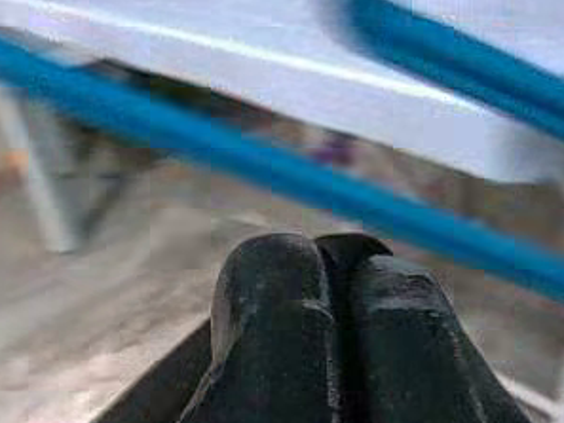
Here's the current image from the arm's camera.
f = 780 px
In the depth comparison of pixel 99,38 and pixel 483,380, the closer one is pixel 483,380.
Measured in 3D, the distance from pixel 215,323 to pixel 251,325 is 11 millimeters.
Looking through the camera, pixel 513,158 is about 382 millimeters away.
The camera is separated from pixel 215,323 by 81 millimeters.
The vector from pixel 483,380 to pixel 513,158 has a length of 330 millimeters.
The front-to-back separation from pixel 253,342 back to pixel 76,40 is 697 millimeters.
